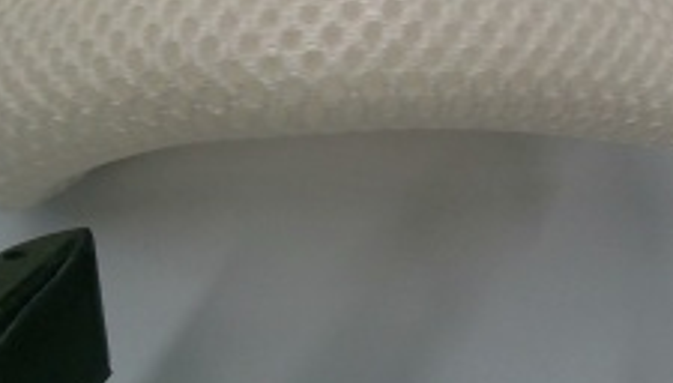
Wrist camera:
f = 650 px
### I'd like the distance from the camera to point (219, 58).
About 0.098m

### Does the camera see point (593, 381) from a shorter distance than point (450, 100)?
No

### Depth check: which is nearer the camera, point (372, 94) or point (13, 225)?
Point (372, 94)

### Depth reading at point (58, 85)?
About 0.105m

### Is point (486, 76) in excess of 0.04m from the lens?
Yes

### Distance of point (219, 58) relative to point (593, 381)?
About 0.116m

